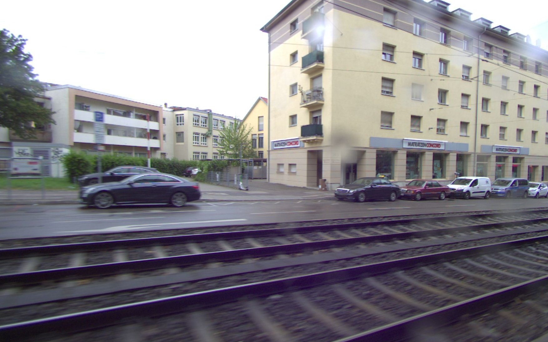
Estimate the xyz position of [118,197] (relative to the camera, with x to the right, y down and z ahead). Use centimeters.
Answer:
(-602, 98, 1206)

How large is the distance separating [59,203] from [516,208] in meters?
21.8

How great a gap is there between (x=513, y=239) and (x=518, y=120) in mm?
37564

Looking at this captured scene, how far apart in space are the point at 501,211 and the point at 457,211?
126 inches

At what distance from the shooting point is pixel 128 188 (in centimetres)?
1219

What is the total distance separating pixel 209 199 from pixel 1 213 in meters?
8.36

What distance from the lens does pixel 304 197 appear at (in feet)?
63.3

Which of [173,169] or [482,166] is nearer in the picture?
[482,166]

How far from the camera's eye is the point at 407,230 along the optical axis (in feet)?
31.8

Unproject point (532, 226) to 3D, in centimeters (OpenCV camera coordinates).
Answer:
(921, 190, 1065)

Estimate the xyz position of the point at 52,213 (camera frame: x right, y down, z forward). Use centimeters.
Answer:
(-881, 164, 1242)

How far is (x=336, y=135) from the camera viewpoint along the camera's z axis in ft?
78.1

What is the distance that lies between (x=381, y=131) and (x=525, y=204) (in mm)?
11181

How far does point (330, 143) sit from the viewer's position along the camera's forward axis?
929 inches

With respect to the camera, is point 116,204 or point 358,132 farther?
point 358,132

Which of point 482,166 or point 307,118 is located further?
point 482,166

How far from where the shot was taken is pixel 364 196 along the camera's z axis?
1838cm

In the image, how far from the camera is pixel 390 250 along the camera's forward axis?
7.24m

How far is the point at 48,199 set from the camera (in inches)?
582

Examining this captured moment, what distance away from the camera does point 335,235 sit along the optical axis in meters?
8.50

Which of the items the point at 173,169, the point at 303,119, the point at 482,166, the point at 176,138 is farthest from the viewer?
the point at 176,138

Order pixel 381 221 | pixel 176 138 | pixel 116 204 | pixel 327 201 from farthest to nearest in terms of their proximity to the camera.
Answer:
1. pixel 176 138
2. pixel 327 201
3. pixel 116 204
4. pixel 381 221

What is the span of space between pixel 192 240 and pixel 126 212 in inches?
252
